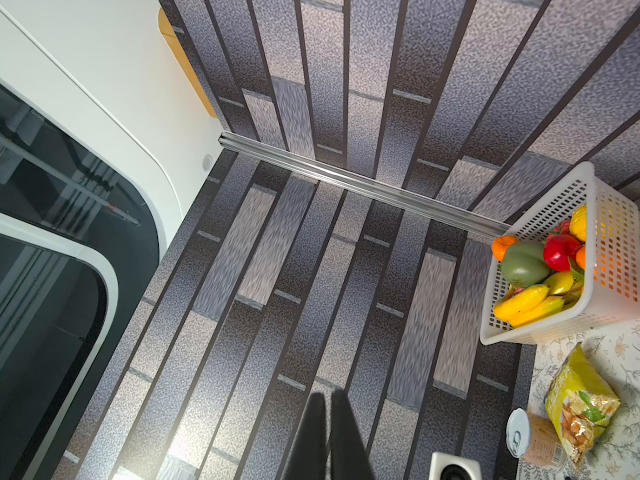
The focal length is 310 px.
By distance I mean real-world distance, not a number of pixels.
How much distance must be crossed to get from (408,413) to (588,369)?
368 mm

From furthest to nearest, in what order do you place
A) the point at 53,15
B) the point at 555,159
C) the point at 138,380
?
the point at 53,15
the point at 138,380
the point at 555,159

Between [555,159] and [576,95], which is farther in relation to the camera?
[555,159]

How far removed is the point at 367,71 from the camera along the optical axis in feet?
1.84

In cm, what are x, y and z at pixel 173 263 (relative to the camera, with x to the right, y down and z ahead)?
(-40.1, 6.0, 86.3)

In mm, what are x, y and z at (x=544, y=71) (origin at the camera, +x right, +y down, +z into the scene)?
(320, -225, 435)

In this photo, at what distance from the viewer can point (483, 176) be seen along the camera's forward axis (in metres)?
0.68

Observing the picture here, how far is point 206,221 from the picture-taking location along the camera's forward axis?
89.6cm

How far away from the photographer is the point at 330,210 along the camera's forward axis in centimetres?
88.9

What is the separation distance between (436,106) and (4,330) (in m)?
2.64

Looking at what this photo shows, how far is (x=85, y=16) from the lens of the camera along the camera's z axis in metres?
1.46

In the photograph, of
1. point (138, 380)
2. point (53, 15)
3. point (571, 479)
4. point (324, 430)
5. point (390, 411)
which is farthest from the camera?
point (53, 15)

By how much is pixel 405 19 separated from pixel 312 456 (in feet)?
1.74

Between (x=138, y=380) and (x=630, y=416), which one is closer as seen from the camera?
(x=630, y=416)

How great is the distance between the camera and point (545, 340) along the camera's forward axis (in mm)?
636

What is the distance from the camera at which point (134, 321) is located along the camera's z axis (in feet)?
2.70

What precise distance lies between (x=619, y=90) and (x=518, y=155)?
0.582 ft

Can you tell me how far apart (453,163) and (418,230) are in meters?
0.22

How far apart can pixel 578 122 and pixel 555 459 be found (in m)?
0.51

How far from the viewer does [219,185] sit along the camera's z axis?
93.1cm

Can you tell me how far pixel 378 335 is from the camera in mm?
779

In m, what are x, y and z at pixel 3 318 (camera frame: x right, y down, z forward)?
(-1.904, 0.436, 1.910)

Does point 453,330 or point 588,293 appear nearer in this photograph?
point 588,293
